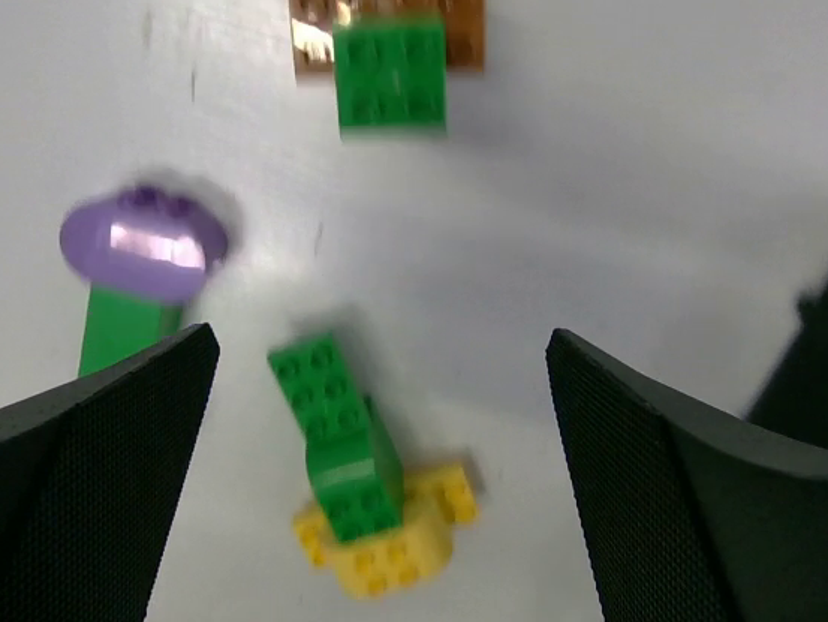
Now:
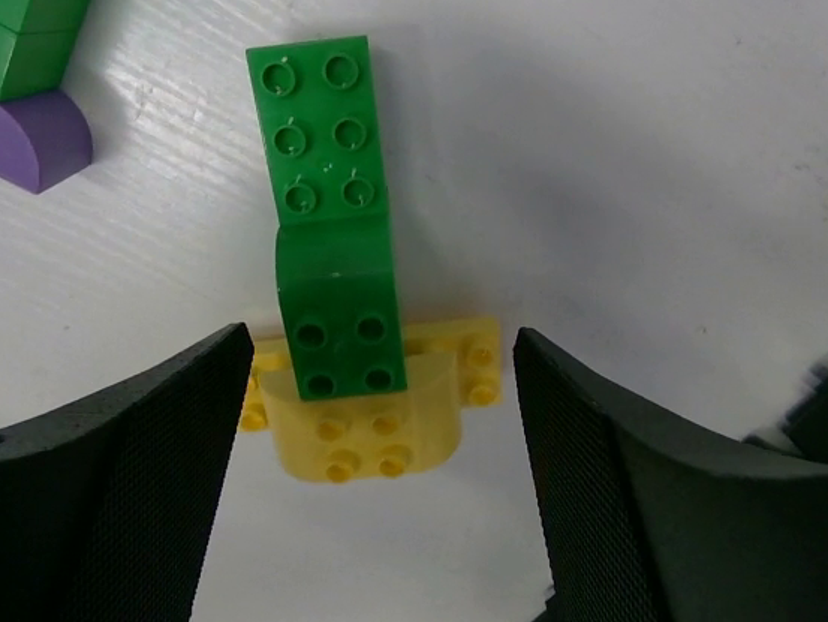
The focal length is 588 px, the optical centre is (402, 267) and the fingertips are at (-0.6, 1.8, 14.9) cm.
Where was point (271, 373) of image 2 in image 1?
[320, 531]
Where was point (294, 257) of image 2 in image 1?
[317, 463]
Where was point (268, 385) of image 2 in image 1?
[320, 539]
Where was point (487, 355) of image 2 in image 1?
[461, 487]
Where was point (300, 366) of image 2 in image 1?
[335, 527]
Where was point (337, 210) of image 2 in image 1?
[336, 431]
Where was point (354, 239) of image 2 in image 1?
[349, 447]
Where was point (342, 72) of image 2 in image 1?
[320, 356]
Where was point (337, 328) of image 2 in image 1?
[351, 501]
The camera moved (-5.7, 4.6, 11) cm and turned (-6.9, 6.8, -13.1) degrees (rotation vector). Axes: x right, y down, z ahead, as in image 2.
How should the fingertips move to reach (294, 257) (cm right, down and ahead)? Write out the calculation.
In image 1: (317, 463)
Lens distortion: small
Corrected for the turn = (317, 463) rotated by (6.9, -6.8, 13.1) degrees = (214, 360)
Parallax in y = 360 − 257 = 103 px
Pixels from centre = 360 − 267 = 93 px
Depth = (focal length × move down − pixels from centre × move ahead) / parallax = (588 × 4.6 − 93 × 11) / 103 = (2704.8 − 1023) / 103 = 1681.8 / 103 = 16.3 cm
Right of the camera = (x − centre x) × depth / focal length = (294 − 402) × 16.3 / 588 = -3.0 cm
Down from the camera = (y − centre y) × depth / focal length = (257 − 267) × 16.3 / 588 = -0.3 cm
Offset = (right, down, depth) − fingertips = (-3.0, -0.3, 16.3) − (-0.6, 1.8, 14.9) = (-2.4, -2.1, 1.4) cm
Between the fingers? no
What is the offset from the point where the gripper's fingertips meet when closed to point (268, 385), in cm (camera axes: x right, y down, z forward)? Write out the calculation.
In image 1: (320, 539)
Lens distortion: small
Corrected for the turn = (320, 539) rotated by (6.9, -6.8, 13.1) degrees = (202, 432)
Parallax in x = 202 − 268 = -66 px
Pixels from centre = 202 − 402 = -200 px
Depth = (focal length × move right − pixels from centre × move ahead) / parallax = (588 × (-5.7) − (-200) × 11) / (-66) = (-3351.6 − (-2200)) / (-66) = -1151.6 / (-66) = 17.4 cm
Right of the camera = (x − centre x) × depth / focal length = (268 − 402) × 17.4 / 588 = -4.0 cm
Down from the camera = (y − centre y) × depth / focal length = (385 − 267) × 17.4 / 588 = 3.5 cm
Offset = (right, down, depth) − fingertips = (-4.0, 3.5, 17.4) − (-0.6, 1.8, 14.9) = (-3.4, 1.7, 2.5) cm
Between the fingers? no
